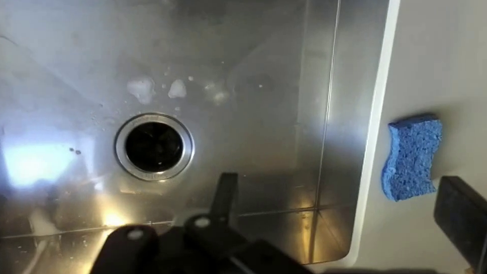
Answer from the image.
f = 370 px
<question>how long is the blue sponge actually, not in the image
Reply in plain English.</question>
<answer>At full length, the blue sponge measures close to 0.108 m.</answer>
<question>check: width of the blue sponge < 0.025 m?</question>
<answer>No.</answer>
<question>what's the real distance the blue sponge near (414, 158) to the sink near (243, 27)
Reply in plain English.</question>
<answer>Measured point to point, the blue sponge and the sink are 0.298 m apart.</answer>
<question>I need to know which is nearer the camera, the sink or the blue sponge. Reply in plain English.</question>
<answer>Out of the sink and the blue sponge, closest to the camera is the blue sponge.</answer>
